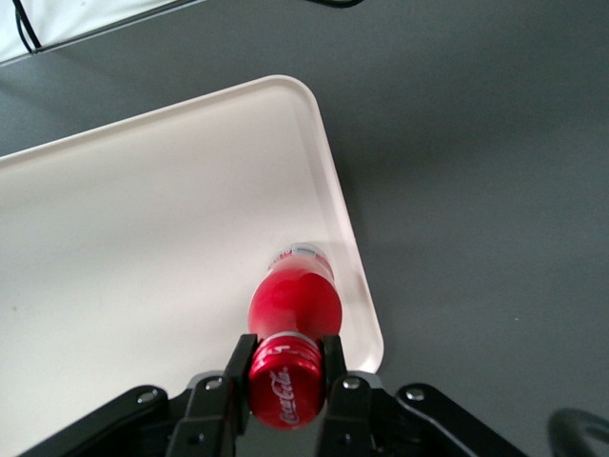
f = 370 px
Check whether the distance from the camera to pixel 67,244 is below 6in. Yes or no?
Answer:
No
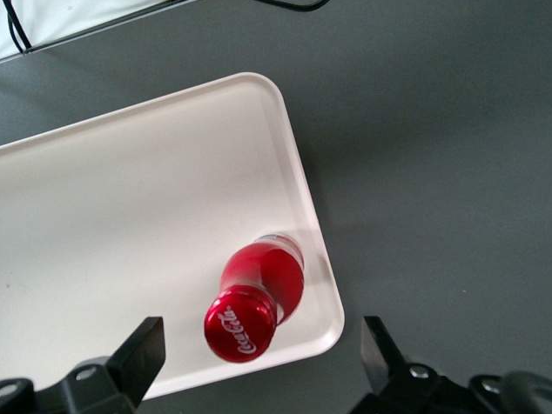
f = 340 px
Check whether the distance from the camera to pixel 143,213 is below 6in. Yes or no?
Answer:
No
